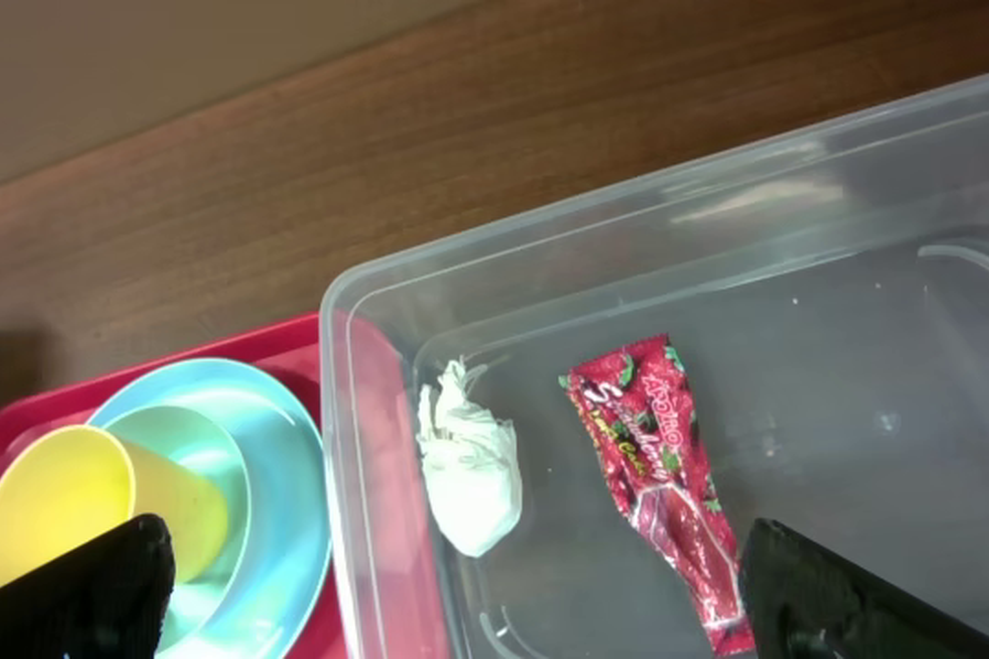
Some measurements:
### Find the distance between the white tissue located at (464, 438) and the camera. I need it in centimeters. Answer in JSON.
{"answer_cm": 27.5}

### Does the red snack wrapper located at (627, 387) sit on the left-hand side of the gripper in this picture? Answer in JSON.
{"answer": false}

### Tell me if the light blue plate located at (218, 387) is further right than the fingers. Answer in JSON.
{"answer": false}

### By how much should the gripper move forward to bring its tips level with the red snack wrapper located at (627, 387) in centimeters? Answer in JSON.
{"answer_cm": 17.6}

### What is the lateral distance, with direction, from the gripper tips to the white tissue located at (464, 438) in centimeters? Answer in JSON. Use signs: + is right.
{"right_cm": 0.3}

